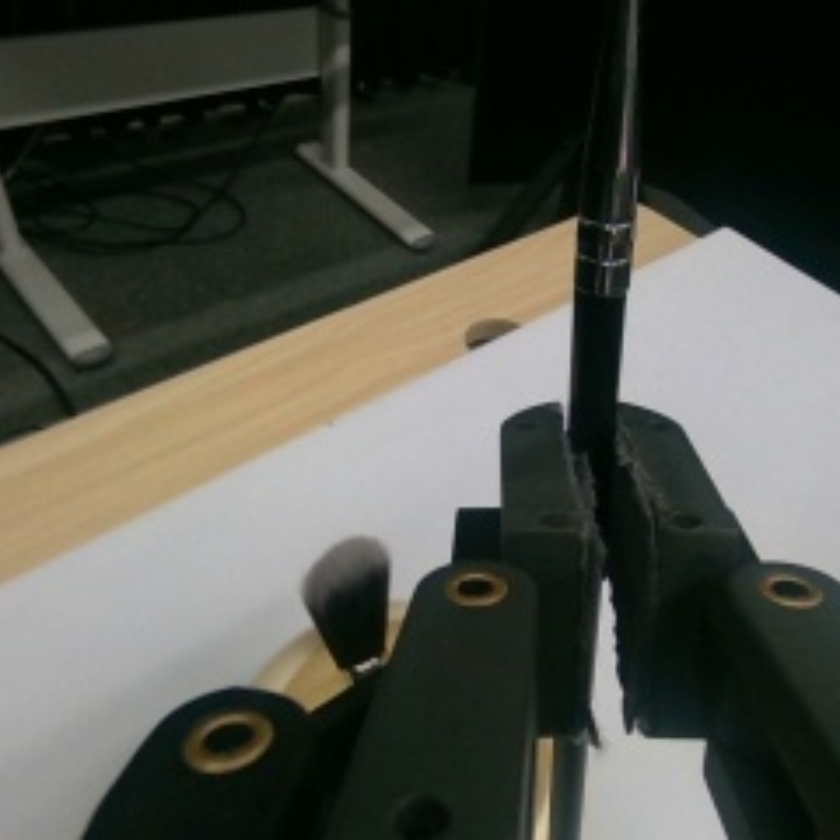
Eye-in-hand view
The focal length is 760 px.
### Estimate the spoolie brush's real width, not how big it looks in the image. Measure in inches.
Roughly 0.9 inches.

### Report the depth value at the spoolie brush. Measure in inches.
Roughly 8.3 inches.

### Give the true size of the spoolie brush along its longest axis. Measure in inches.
Roughly 1.4 inches.

